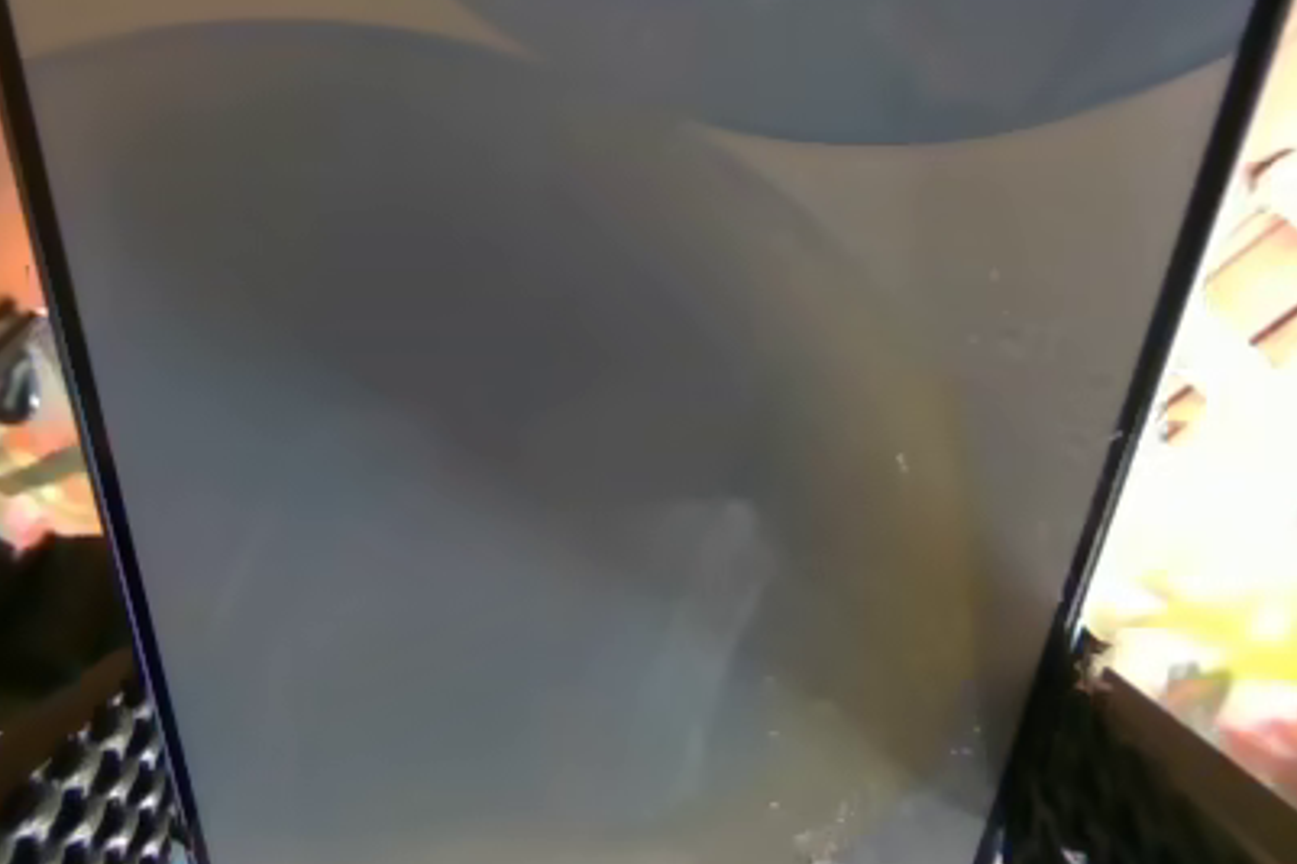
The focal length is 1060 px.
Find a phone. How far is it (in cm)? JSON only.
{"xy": [629, 101], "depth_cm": 6.7}
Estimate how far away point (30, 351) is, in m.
0.586
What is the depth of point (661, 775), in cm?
8.9
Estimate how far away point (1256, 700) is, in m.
1.157
